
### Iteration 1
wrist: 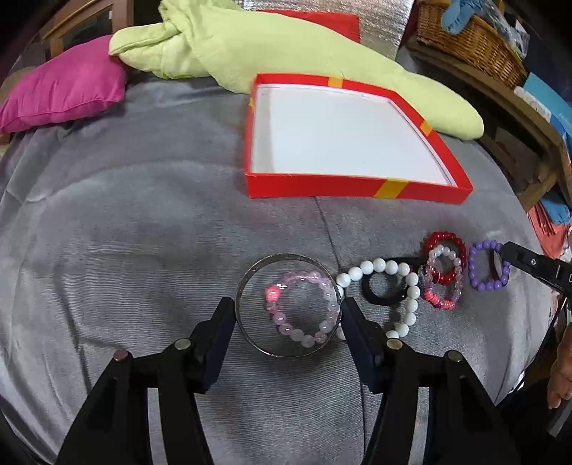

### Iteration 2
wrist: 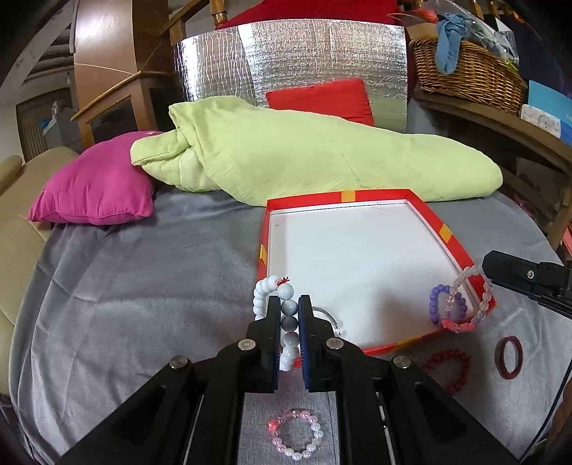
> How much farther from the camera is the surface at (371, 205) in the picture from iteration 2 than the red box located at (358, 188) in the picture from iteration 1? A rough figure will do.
0.18 m.
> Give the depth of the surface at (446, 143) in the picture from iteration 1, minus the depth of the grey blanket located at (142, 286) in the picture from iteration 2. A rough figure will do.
0.06 m.

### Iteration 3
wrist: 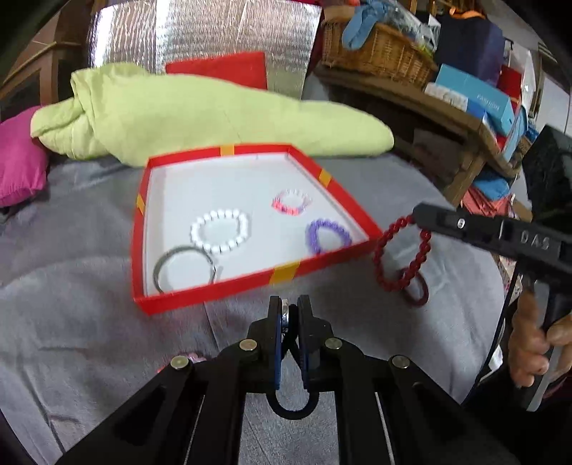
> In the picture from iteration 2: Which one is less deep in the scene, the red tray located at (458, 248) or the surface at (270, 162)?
The red tray located at (458, 248).

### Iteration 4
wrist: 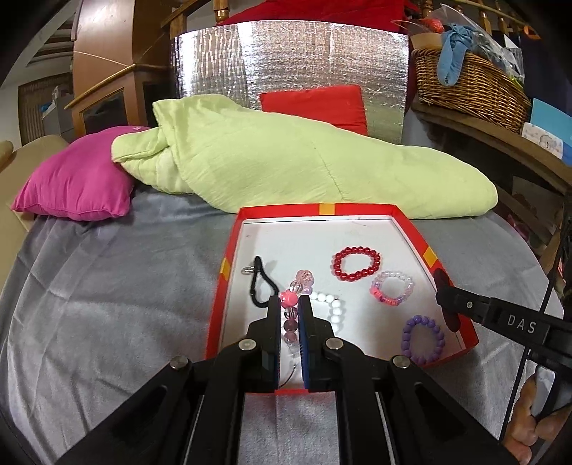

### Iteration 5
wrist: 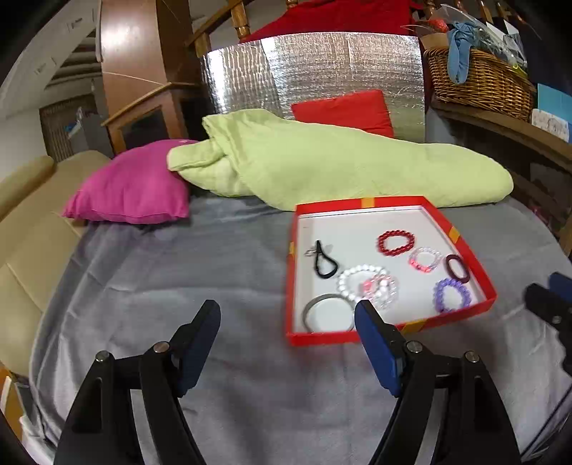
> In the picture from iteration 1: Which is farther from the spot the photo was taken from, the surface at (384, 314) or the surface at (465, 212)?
The surface at (465, 212).

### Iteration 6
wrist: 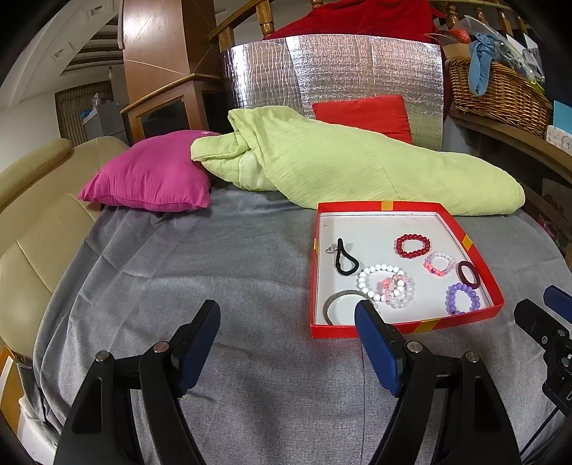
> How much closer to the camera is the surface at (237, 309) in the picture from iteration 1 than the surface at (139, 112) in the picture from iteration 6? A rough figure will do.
0.58 m.
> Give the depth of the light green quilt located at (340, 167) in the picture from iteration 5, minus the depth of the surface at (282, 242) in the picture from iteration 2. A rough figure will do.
0.08 m.
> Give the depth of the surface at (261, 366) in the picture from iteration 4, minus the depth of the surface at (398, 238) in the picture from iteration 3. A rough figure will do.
-0.22 m.
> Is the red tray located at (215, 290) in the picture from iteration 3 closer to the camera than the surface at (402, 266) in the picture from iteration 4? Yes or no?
Yes.
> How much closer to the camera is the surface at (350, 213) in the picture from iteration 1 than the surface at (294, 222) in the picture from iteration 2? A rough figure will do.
0.17 m.
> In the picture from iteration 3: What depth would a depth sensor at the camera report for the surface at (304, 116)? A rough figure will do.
Approximately 0.40 m.
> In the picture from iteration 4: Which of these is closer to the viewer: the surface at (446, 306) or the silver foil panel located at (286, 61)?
The surface at (446, 306).
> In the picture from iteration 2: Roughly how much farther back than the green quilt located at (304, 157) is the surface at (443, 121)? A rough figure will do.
Approximately 0.38 m.
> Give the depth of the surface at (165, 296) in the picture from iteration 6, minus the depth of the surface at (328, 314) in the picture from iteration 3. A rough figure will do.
0.12 m.
